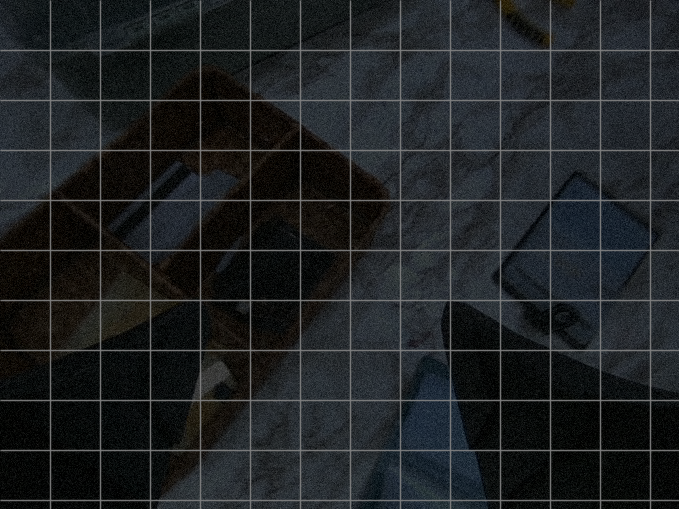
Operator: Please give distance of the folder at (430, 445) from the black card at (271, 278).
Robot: 18.7 centimetres
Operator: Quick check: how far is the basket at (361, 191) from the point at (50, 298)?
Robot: 26.7 centimetres
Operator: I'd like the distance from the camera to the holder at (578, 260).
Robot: 38.8 centimetres
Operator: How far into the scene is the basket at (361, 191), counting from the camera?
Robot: 33.6 centimetres
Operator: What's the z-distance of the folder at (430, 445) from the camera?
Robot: 32.4 centimetres
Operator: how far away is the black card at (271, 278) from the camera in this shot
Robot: 35.8 centimetres
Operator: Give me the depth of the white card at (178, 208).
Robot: 36.5 centimetres
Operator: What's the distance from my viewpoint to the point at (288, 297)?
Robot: 35.5 centimetres
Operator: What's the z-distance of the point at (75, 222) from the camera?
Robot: 31.9 centimetres
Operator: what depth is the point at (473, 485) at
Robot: 32.0 centimetres
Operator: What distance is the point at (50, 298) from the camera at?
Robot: 33.5 centimetres
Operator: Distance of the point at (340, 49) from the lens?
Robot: 44.5 centimetres
